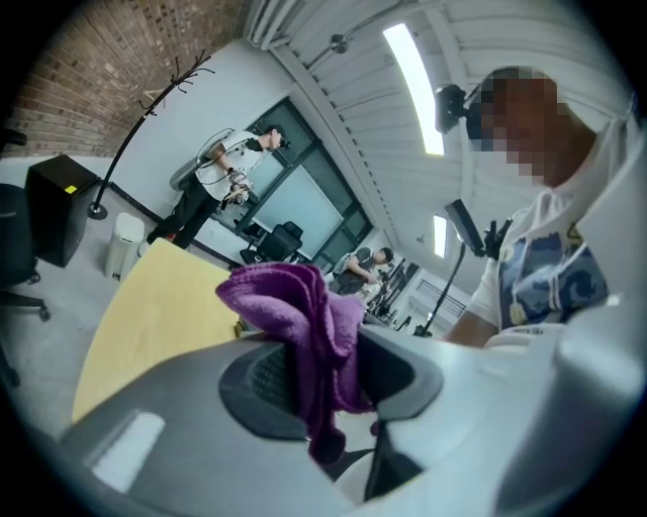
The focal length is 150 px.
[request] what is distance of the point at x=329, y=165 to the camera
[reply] roughly 257 cm
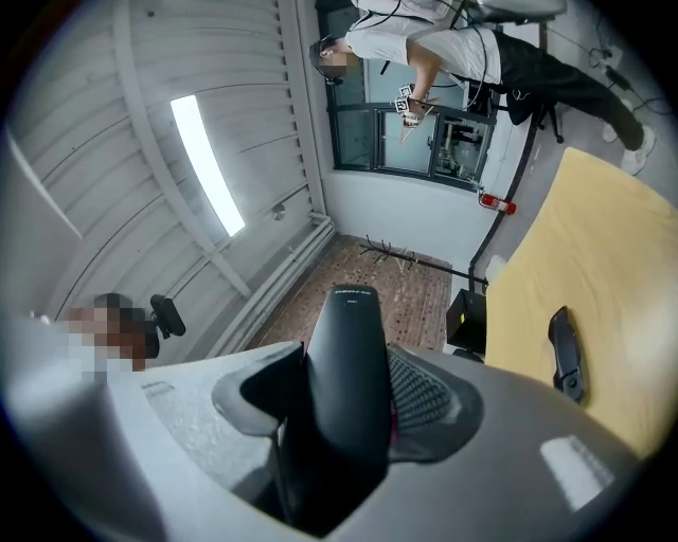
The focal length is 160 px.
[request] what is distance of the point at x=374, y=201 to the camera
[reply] roughly 214 cm
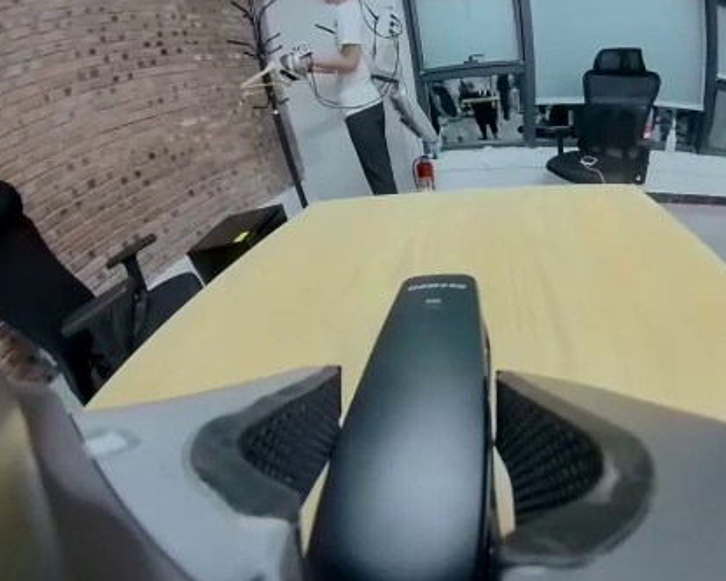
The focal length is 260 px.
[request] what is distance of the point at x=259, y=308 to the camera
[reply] roughly 26 cm
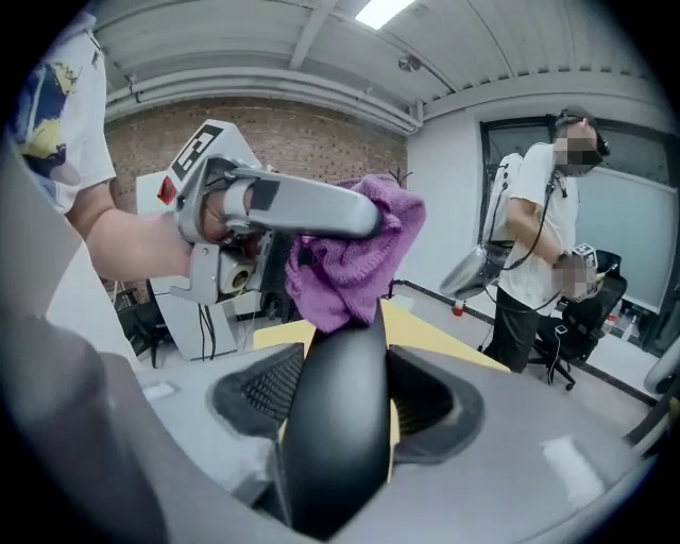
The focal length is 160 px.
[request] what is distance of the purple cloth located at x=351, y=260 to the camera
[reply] roughly 11 cm
